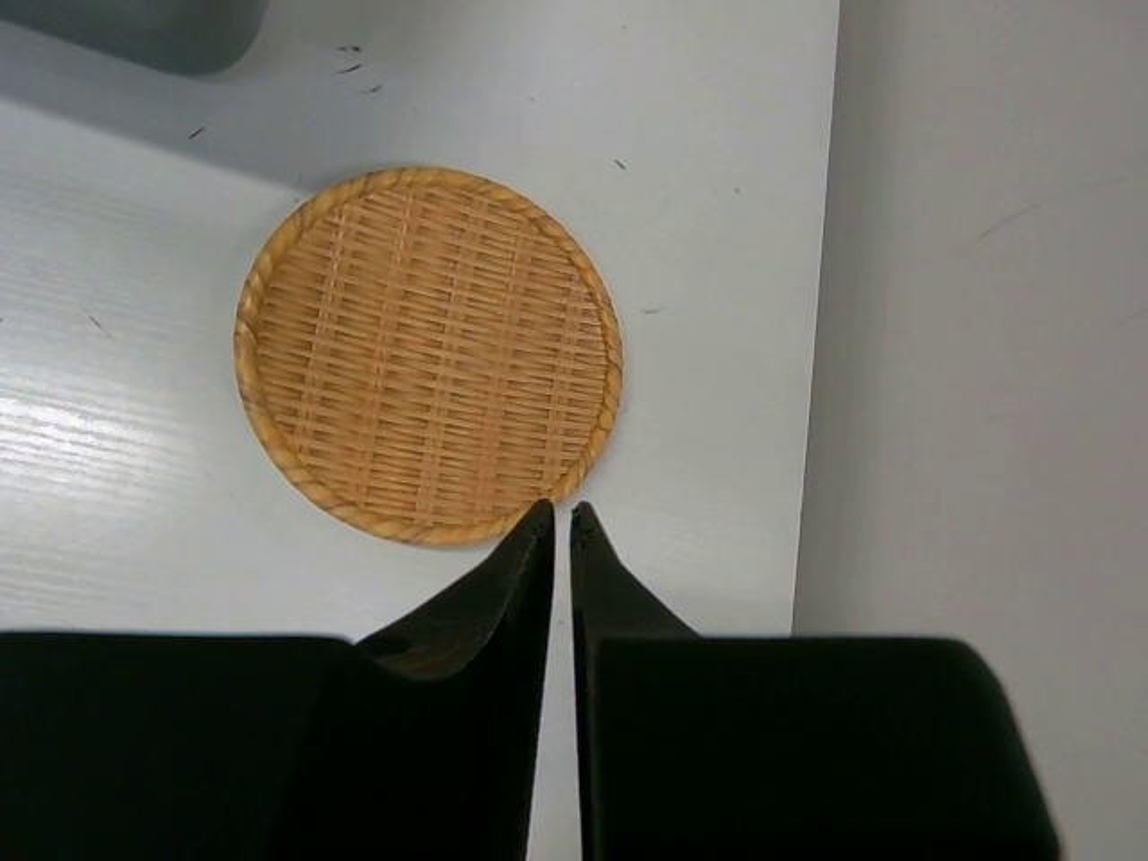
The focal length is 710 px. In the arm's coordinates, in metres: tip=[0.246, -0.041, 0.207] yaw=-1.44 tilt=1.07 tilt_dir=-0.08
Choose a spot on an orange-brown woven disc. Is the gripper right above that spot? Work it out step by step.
Orange-brown woven disc: pixel (427, 350)
Where the gripper would land: (433, 527)
Offset right in the picture: about -0.005 m
Offset up in the picture: about 0.082 m
Picture right, in the arm's axes = (cos(yaw), sin(yaw)) = (cos(-1.44), sin(-1.44)) = (0.130, -0.991)
Picture up, in the arm's axes = (-sin(yaw), cos(yaw)) = (0.991, 0.130)
Move = offset right * picture right + offset up * picture up = -0.005 * (0.130, -0.991) + 0.082 * (0.991, 0.130) = (0.081, 0.016) m
New position = tip + move = (0.246, -0.041) + (0.081, 0.016) = (0.327, -0.025) m
Length of the move = sqrt(0.081^2 + 0.016^2) = 0.083 m
Lined up (within 0.02 m)? 0.083 >= 0.02, so no
